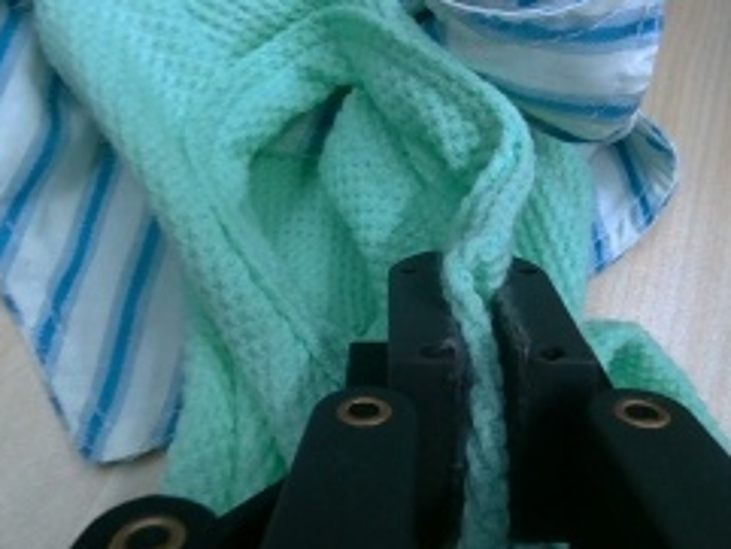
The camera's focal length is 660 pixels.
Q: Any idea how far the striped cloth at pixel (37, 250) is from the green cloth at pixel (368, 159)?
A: 5.5 cm
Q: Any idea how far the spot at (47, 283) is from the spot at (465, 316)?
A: 6.5 cm
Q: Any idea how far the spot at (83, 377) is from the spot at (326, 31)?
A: 7.1 cm
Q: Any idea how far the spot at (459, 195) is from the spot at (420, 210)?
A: 0.7 cm
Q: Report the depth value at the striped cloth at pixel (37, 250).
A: 10.7 cm
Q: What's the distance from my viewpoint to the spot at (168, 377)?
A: 9.9 cm
